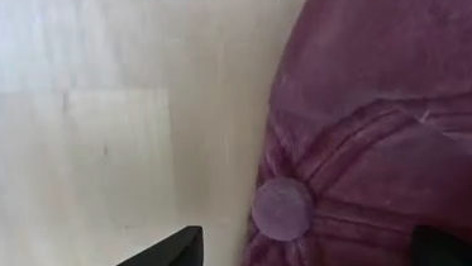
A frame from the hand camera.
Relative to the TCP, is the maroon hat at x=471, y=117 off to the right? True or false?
true
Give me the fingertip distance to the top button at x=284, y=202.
Roughly 1.4cm.
